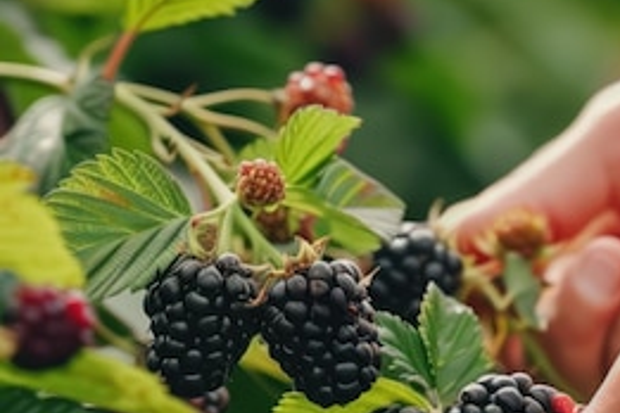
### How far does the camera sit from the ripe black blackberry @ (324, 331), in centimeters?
52.5 centimeters

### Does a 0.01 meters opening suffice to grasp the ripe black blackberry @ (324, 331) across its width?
no

